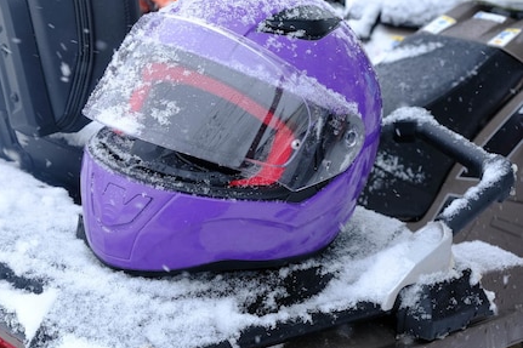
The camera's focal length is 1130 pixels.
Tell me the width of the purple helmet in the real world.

around 10.4 inches

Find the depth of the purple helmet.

around 39.5 inches

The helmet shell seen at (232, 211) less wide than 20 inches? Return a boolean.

true

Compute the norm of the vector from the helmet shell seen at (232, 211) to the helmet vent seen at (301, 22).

around 7.7 inches

